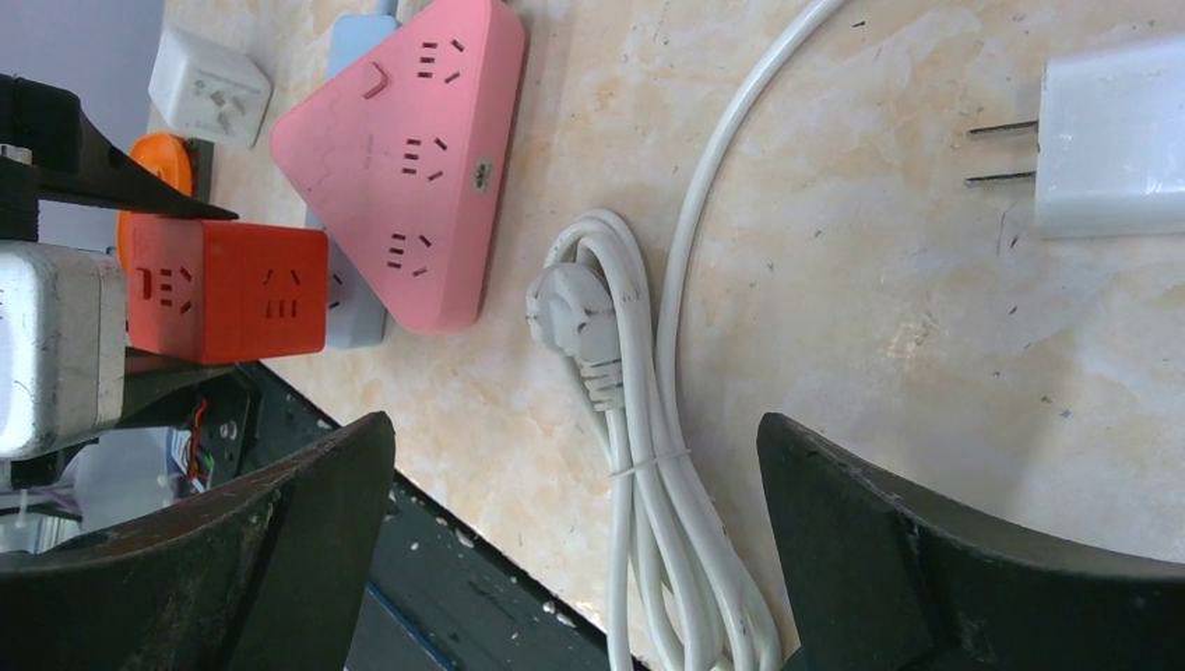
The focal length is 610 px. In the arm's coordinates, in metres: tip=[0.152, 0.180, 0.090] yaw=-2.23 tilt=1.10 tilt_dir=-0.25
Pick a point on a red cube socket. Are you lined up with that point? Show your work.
Red cube socket: at (228, 278)
Where the gripper would land if it went straight down: (724, 414)
Offset right in the picture ≈ -0.174 m
Offset up in the picture ≈ 0.053 m
Picture right, in the arm's axes = (cos(yaw), sin(yaw)) = (cos(-2.23), sin(-2.23)) = (-0.612, -0.790)
Picture up, in the arm's axes = (-sin(yaw), cos(yaw)) = (0.790, -0.612)
Move = offset right × picture right + offset up × picture up = -0.174 × (-0.612, -0.790) + 0.053 × (0.790, -0.612) = (0.148, 0.105) m
Goal = tip + move = (0.152, 0.180) + (0.148, 0.105) = (0.300, 0.285) m
Length of the move = √(0.148² + 0.105²) = 0.181 m
Lined up (within 0.02 m)? 0.181 ≥ 0.02, so no
